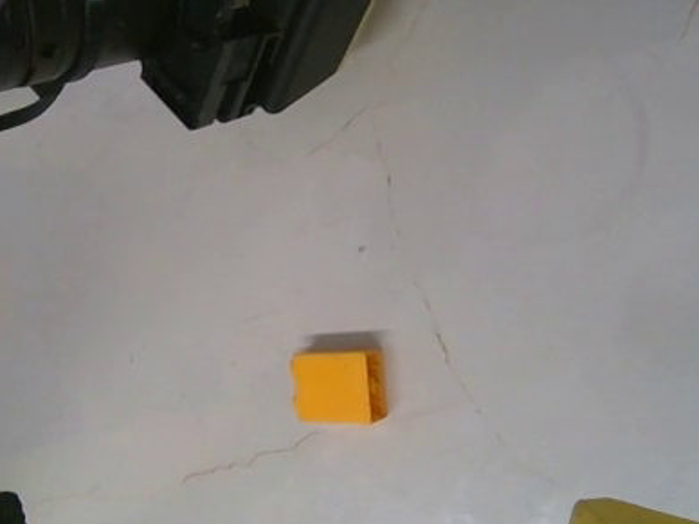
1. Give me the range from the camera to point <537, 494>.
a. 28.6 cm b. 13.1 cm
a
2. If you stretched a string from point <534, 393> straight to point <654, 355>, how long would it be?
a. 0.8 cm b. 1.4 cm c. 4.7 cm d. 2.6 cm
c
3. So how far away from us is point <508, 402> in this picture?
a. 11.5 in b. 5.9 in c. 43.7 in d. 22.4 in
a
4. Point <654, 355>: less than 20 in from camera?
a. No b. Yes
b
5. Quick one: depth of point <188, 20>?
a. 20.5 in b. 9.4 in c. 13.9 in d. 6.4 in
b
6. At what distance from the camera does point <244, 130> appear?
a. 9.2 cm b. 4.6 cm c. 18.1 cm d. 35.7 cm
d
